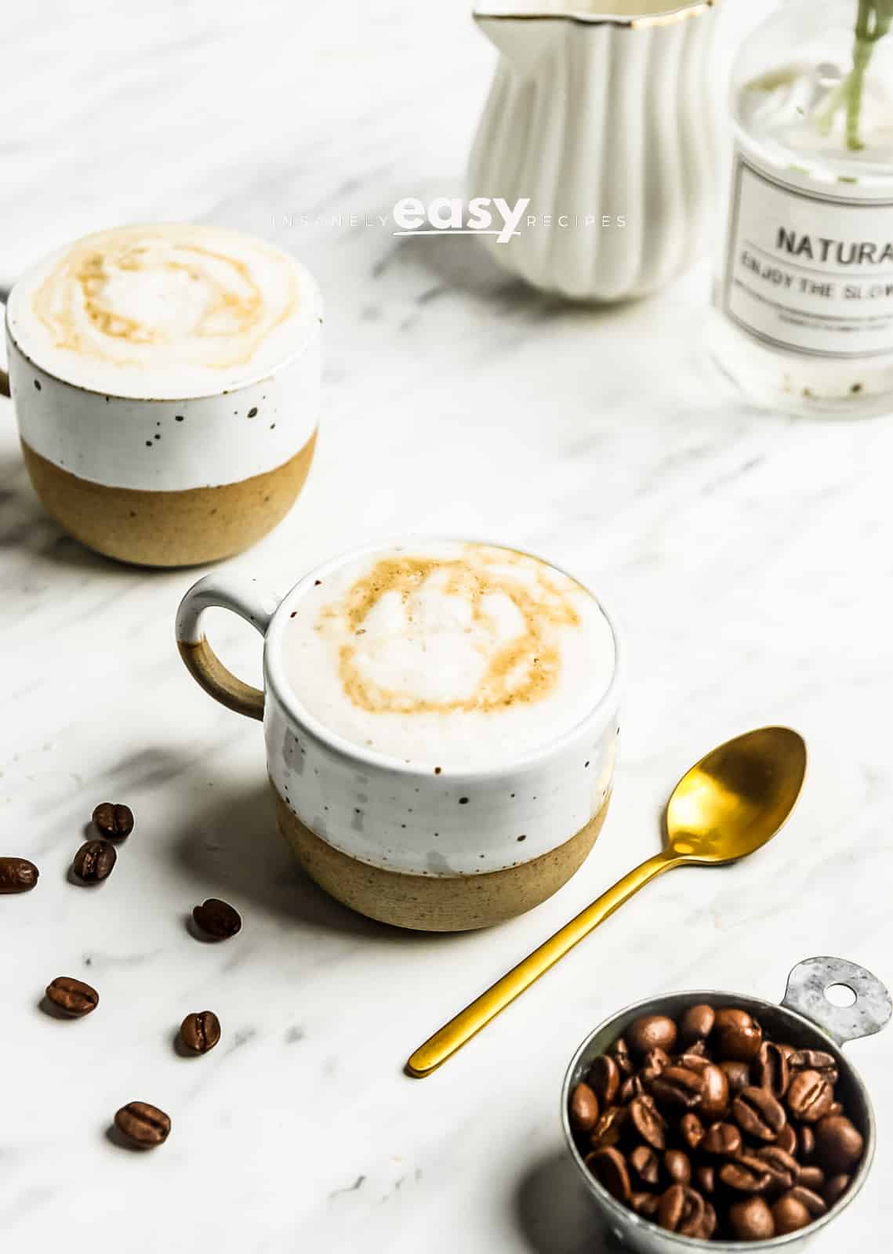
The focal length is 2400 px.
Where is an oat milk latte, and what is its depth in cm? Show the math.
Pixel: (429, 724)
Endpoints: (215, 574), (591, 848)
Apparent span = √((591 - 215)² + (848 - 574)²) = 465 px
Real span ≈ 10.8 cm
Depth = focal length · real span / apparent span = 2400 · 10.8 / 465 = 55.7 cm
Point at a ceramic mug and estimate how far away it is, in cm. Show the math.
Pixel: (403, 802)
Endpoints: (181, 655), (568, 877)
Apparent span = √((568 - 181)² + (877 - 655)²) = 446 px
Real span ≈ 10.3 cm
Depth = focal length · real span / apparent span = 2400 · 10.3 / 446 = 55.4 cm
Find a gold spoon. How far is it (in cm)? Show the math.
Pixel: (692, 837)
Endpoints: (410, 1074), (802, 739)
Apparent span = √((802 - 410)² + (1074 - 739)²) = 516 px
Real span ≈ 13.2 cm
Depth = focal length · real span / apparent span = 2400 · 13.2 / 516 = 61.4 cm
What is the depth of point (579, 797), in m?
0.558
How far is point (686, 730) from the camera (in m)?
0.643
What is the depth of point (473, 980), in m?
0.575
